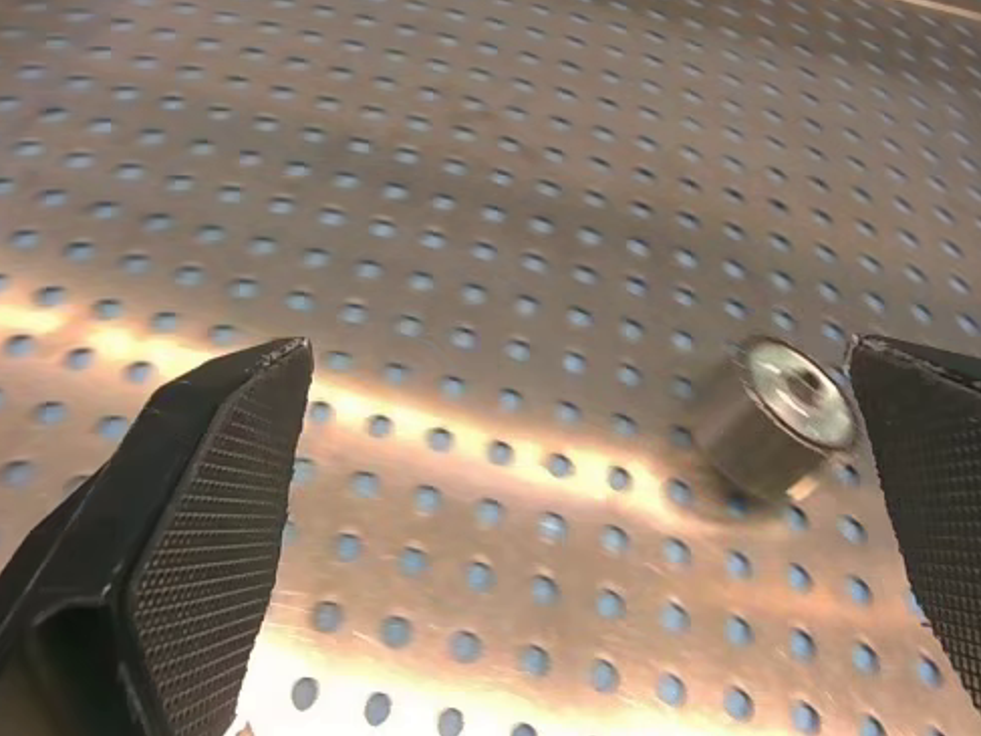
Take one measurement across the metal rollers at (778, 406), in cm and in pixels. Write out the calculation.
Real size ≈ 4.2 cm
Edge pixels: (708, 470), (820, 369)
Apparent size = sqrt((820 - 708)^2 + (470 - 369)^2) = 151 px
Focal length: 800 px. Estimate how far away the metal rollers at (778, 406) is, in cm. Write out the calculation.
Depth = focal length * real size / apparent size = 800 * 4.2 / 151 = 22.3 cm
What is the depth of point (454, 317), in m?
0.241
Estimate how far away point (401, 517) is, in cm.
20.3
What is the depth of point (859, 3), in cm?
37.8
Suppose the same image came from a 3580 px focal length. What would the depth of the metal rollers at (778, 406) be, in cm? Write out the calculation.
Depth = focal length * real size / apparent size = 3580 * 4.2 / 151 = 99.6 cm
